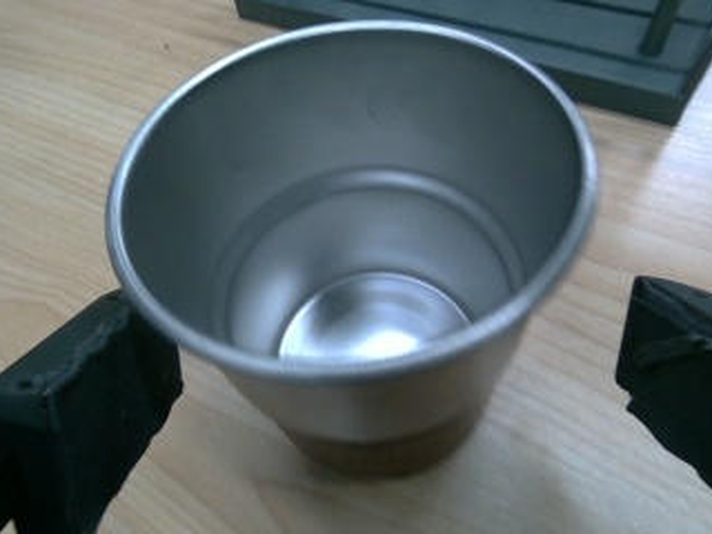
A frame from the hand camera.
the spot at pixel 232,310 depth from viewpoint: 0.129 m
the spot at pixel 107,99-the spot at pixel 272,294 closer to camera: the spot at pixel 272,294
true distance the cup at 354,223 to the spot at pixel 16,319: 0.132 m
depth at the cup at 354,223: 0.142 m
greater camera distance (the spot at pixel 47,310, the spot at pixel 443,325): the spot at pixel 47,310
